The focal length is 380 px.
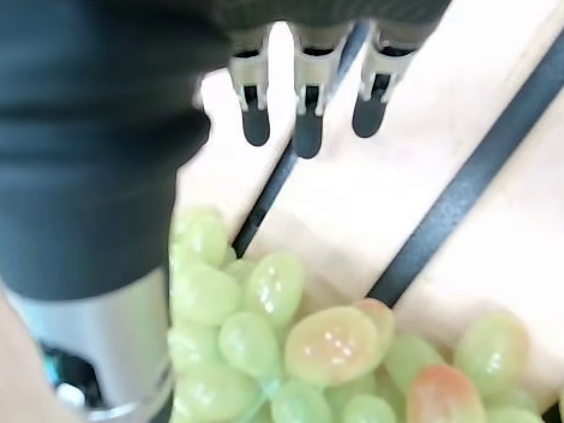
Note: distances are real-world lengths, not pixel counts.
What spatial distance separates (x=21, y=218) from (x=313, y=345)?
0.316ft

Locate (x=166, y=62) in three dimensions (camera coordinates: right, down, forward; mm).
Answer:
(-14, -18, 47)

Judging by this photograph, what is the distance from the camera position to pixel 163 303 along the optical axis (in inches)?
2.52

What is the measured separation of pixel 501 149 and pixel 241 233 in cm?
11.8

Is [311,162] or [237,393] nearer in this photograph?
[237,393]

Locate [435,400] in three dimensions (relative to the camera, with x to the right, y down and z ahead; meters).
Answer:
(0.042, 0.052, 0.104)

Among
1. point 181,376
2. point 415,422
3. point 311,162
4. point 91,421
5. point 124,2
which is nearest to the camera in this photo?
point 124,2

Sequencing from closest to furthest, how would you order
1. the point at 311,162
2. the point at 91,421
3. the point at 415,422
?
the point at 91,421
the point at 415,422
the point at 311,162

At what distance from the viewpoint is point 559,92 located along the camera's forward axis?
137mm

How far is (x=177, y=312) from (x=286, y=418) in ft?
0.182

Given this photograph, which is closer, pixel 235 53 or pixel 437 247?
pixel 235 53

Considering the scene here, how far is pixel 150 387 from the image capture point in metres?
0.067

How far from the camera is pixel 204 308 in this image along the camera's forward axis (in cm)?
13.8

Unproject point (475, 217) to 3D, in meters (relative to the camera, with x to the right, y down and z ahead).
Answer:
(0.073, 0.002, 0.149)

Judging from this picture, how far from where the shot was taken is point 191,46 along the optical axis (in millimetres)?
49

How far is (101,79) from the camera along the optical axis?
4.2 centimetres

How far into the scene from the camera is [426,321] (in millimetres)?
156

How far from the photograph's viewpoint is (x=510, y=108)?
5.64 inches

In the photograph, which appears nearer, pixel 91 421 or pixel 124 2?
pixel 124 2

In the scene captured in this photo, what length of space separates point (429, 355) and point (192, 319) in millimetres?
86

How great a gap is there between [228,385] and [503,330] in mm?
98

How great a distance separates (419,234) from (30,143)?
144mm

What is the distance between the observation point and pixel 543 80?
0.456 ft
